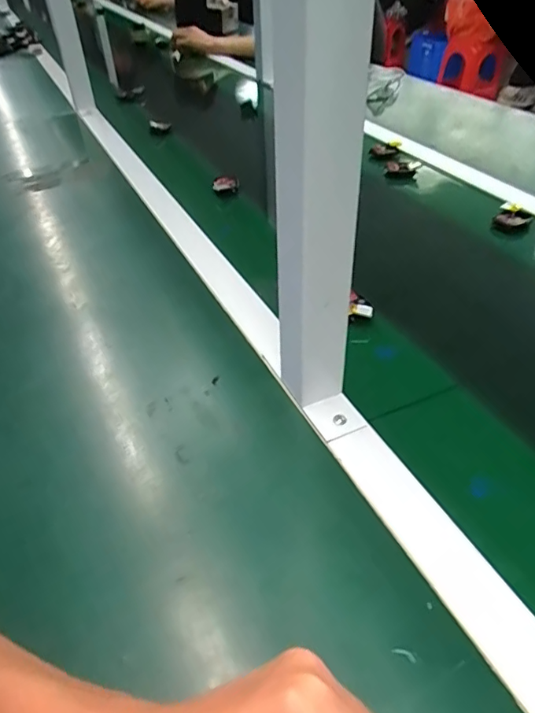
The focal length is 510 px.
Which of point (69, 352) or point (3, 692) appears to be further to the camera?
point (69, 352)

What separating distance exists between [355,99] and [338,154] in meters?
0.029

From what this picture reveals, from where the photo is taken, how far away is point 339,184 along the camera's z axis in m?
0.309

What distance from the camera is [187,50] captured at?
1.451 m

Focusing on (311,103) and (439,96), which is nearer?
(311,103)

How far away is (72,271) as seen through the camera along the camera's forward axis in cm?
60.3

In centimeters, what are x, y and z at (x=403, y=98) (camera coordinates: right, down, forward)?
(29.6, -56.2, 112.1)

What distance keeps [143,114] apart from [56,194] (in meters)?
0.475

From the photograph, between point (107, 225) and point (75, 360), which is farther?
point (107, 225)

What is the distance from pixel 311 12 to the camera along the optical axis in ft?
0.803

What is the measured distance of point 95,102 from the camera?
1.093m

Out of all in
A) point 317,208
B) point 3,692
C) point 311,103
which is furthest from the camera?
point 317,208

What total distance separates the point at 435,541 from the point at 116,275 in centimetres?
44.0

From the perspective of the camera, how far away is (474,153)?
2.705 feet

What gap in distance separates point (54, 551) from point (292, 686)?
0.942 feet

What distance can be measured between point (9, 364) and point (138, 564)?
214 mm

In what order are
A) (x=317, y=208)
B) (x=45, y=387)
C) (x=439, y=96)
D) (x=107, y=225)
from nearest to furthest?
(x=317, y=208) < (x=45, y=387) < (x=107, y=225) < (x=439, y=96)

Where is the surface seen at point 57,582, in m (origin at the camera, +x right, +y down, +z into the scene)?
(-0.172, 0.185, 0.421)

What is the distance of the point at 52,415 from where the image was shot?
449 mm

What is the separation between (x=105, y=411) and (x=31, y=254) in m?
0.274

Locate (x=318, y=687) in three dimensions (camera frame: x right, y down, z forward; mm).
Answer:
(20, 129, 201)

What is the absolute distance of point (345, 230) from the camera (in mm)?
333

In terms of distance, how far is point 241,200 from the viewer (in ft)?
2.505
